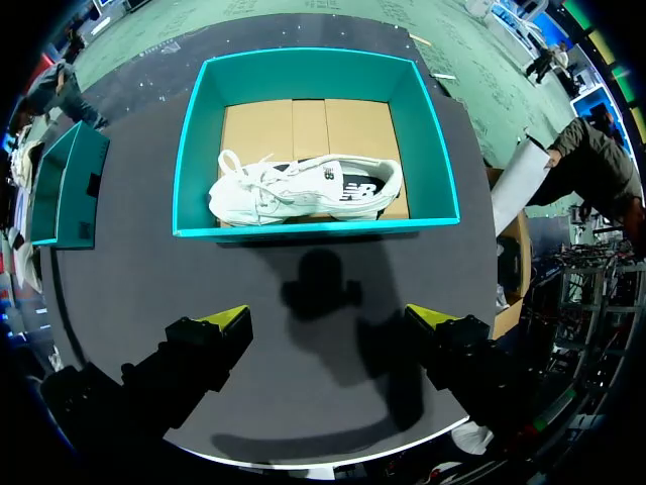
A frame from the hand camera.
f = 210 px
Tell me which of the spot at pixel (495, 133) and the white shoe at pixel (302, 192) is more distant from the lens. -> The spot at pixel (495, 133)
Give the 3D distance separating the white shoe at pixel (302, 192) and the spot at pixel (193, 204). Give it in cm. Round it. Say it as you would aloud. -> Sixteen centimetres
what is the distance from camera to the spot at pixel (192, 82) minus the distance to the spot at pixel (380, 117)
Give it in cm. Round it. Say it as you would aloud. -> Sixty-five centimetres
